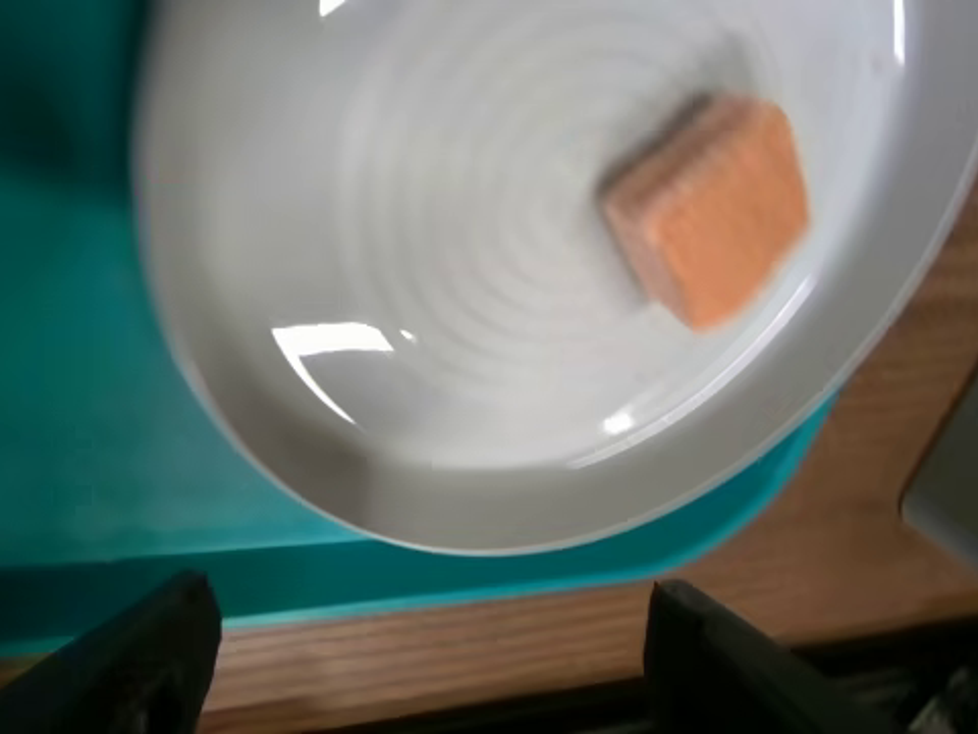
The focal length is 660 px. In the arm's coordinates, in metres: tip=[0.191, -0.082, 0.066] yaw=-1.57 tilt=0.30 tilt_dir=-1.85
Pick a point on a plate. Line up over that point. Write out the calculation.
Plate: at (439, 365)
Going straight down, the gripper lands at: (343, 364)
Offset right in the image ~ 0.023 m
Offset up in the image ~ -0.005 m
Image right, in the arm's axes = (cos(yaw), sin(yaw)) = (cos(-1.57), sin(-1.57)) = (0.001, -1.000)
Image up, in the arm's axes = (-sin(yaw), cos(yaw)) = (1.000, 0.001)
Move = offset right * image right + offset up * image up = 0.023 * (0.001, -1.000) + (-0.005) * (1.000, 0.001) = (-0.005, -0.023) m
Goal = tip + move = (0.191, -0.082) + (-0.005, -0.023) = (0.186, -0.105) m
Length of the move = sqrt((-0.005)**2 + (-0.023)**2) = 0.024 m
Lined up before moving (within 0.02 m)? 0.024 >= 0.02, so no
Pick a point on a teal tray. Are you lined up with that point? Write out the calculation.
Teal tray: at (17, 478)
Going straight down, the gripper lands at: (343, 364)
Offset right in the image ~ -0.075 m
Offset up in the image ~ -0.020 m
Image right, in the arm's axes = (cos(yaw), sin(yaw)) = (cos(-1.57), sin(-1.57)) = (0.001, -1.000)
Image up, in the arm's axes = (-sin(yaw), cos(yaw)) = (1.000, 0.001)
Move = offset right * image right + offset up * image up = -0.075 * (0.001, -1.000) + (-0.020) * (1.000, 0.001) = (-0.020, 0.075) m
Goal = tip + move = (0.191, -0.082) + (-0.020, 0.075) = (0.171, -0.007) m
Length of the move = sqrt((-0.020)**2 + 0.075**2) = 0.078 m
Lined up (within 0.02 m)? 0.078 >= 0.02, so no
